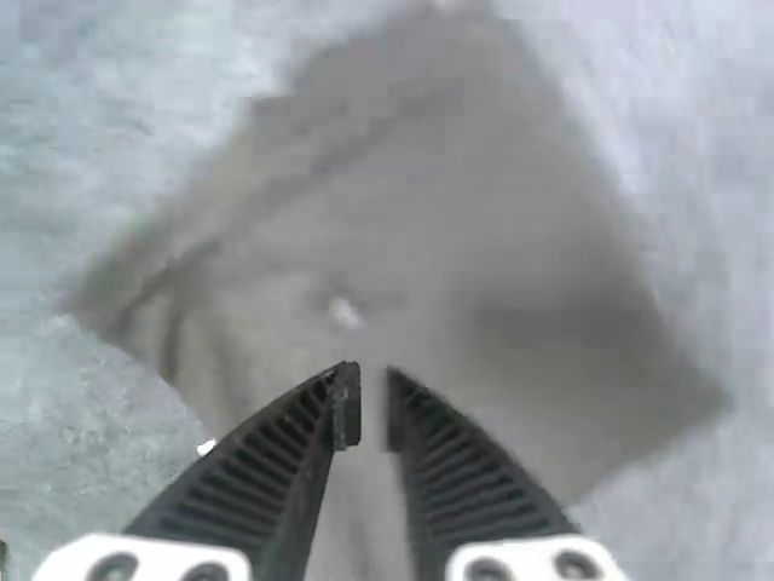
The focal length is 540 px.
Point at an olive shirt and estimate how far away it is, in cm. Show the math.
Pixel: (460, 242)
Opposite edges: (205, 427), (607, 179)
Size in pixels = √((607 - 205)² + (427 - 179)²) = 472 px
True size ≈ 17.0 cm
Depth = focal length · true size / size in pixels = 540 · 17.0 / 472 = 19.4 cm
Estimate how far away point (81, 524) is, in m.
0.21
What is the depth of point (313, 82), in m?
0.18
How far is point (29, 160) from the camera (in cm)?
18.0
